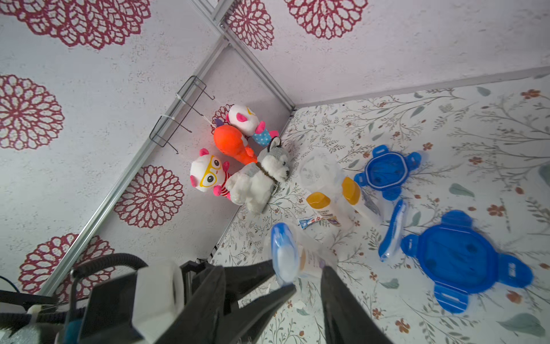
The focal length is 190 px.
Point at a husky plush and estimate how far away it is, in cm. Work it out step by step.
Location: (251, 185)
Edge pixels: (235, 203), (288, 156)
Size in the image = √((288 - 235)² + (203 - 156)²) = 71 px
Real size ≈ 21.5 cm
Distance = focal length · real size / size in the image = 190 · 21.5 / 71 = 57.5 cm
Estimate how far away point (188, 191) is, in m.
0.729
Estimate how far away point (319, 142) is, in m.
0.612
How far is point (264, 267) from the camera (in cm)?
21.1
